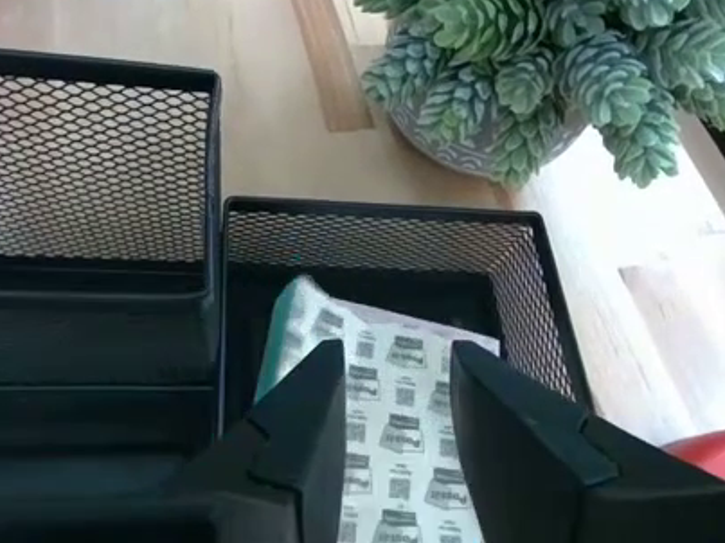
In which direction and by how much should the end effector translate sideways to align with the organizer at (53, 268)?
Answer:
left 11.2 cm
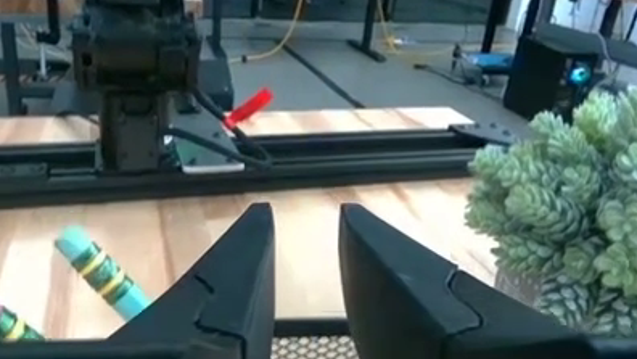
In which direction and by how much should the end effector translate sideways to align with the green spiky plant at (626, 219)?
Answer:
right 12.8 cm
